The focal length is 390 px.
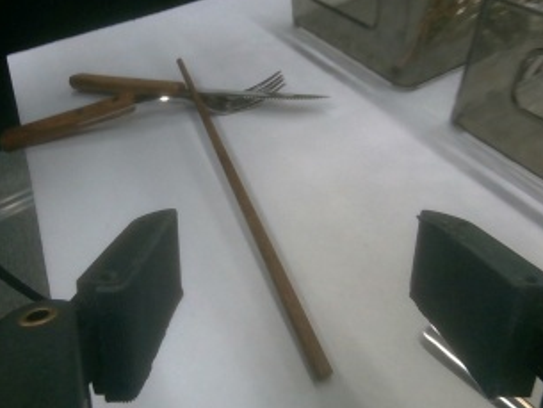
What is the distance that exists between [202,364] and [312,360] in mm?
45

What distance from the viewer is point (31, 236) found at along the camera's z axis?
1095 millimetres

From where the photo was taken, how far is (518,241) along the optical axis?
0.595 ft

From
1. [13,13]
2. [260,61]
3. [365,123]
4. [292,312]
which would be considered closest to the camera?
[292,312]

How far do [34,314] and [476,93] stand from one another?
0.228 metres

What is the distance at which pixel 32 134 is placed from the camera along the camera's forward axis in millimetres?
261

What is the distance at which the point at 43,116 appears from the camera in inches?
11.32

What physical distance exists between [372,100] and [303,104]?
0.047m

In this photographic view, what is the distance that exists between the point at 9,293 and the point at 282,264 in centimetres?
106.3

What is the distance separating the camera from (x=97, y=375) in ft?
0.224

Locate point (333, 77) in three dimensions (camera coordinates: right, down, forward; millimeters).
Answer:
(46, -94, 289)

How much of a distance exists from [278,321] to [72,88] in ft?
0.868

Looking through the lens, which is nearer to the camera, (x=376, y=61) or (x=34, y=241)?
(x=376, y=61)

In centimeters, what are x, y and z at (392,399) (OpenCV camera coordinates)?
(4.4, 7.2, 14.1)

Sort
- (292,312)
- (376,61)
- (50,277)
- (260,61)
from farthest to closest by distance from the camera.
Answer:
(260,61)
(376,61)
(50,277)
(292,312)

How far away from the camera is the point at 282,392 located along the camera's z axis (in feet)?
0.478

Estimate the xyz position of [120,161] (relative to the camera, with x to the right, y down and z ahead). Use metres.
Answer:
(-0.097, -0.027, 0.245)

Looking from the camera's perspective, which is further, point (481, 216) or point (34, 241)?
point (34, 241)

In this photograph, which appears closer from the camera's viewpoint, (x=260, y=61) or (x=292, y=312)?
(x=292, y=312)

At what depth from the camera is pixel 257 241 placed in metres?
0.190

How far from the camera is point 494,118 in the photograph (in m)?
0.211

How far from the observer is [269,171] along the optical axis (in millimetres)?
227

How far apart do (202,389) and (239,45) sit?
0.281m
